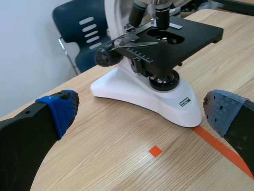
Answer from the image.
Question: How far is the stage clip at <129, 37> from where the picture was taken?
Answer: about 28.5 cm

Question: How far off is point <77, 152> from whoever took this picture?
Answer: about 35.0 cm

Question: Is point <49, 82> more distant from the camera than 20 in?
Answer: yes

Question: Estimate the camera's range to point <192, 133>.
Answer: about 32.7 cm

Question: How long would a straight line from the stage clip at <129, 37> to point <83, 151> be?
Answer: about 26.0 cm

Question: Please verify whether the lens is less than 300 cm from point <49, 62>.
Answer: yes

